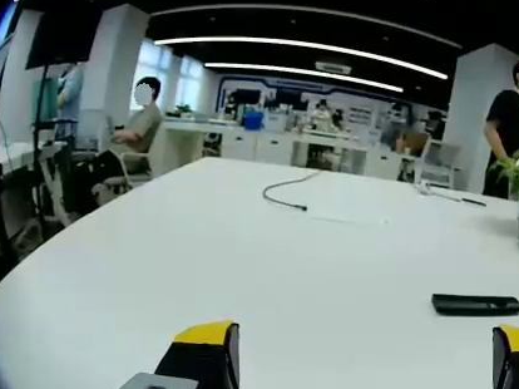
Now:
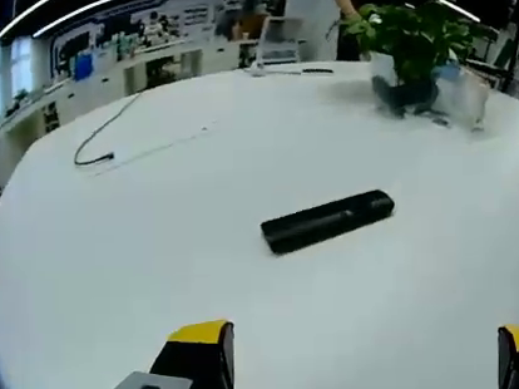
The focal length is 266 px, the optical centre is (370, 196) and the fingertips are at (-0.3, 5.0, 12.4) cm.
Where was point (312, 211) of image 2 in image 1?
[468, 297]
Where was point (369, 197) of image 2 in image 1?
[506, 300]
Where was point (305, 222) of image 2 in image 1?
[462, 302]
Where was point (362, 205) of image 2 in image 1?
[501, 303]
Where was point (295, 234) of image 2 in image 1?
[455, 307]
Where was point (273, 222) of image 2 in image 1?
[441, 296]
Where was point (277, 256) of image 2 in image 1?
[440, 319]
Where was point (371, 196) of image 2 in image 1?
[508, 300]
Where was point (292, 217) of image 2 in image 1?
[454, 297]
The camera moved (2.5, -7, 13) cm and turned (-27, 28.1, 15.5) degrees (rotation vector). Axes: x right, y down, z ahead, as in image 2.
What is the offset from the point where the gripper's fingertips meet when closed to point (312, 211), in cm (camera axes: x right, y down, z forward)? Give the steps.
In image 1: (468, 297)
Lens distortion: too large to triangulate
Depth ≈ 27.8 cm
Right of the camera = (x - centre x) * depth / focal length = (312 - 370) * 27.8 / 266 = -6.1 cm
Down from the camera = (y - centre y) * depth / focal length = (211 - 196) * 27.8 / 266 = 1.6 cm
Offset = (right, down, depth) - fingertips = (-6.1, 1.6, 27.8) - (-0.3, 5.0, 12.4) = (-5.8, -3.4, 15.4) cm
Between the fingers? no
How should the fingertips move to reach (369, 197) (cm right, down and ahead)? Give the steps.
In image 1: (506, 300)
Lens distortion: too large to triangulate
Depth ≈ 30.9 cm
Right of the camera = (x - centre x) * depth / focal length = (369 - 370) * 30.9 / 266 = -0.1 cm
Down from the camera = (y - centre y) * depth / focal length = (197 - 196) * 30.9 / 266 = 0.1 cm
Offset = (right, down, depth) - fingertips = (-0.1, 0.1, 30.9) - (-0.3, 5.0, 12.4) = (0.2, -4.9, 18.5) cm
Between the fingers? no
